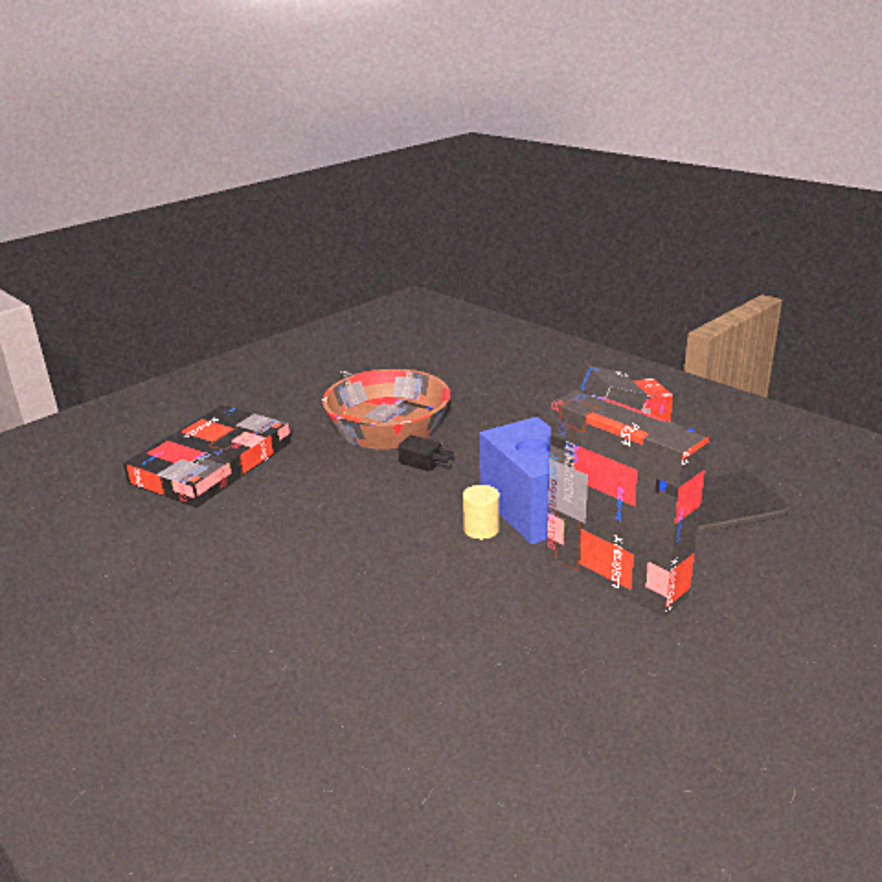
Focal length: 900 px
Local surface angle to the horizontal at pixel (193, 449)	0°
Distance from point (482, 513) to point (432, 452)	14cm
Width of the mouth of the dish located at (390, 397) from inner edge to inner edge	14cm
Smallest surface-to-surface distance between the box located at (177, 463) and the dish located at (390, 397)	4cm
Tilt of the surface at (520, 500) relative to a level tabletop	90°
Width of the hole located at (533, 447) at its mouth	3cm
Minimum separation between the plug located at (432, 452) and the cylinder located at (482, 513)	9cm
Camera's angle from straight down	61°
